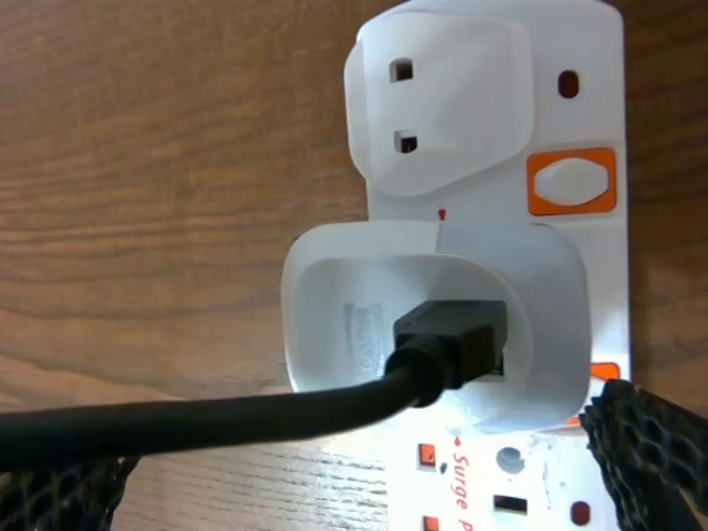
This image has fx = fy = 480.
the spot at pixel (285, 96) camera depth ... 17.0cm
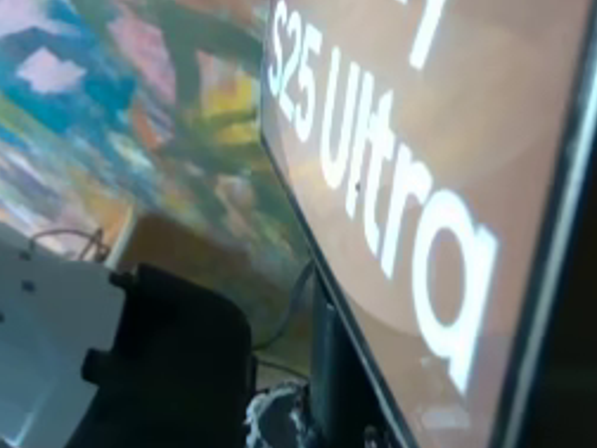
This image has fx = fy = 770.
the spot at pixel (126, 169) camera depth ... 153.5cm
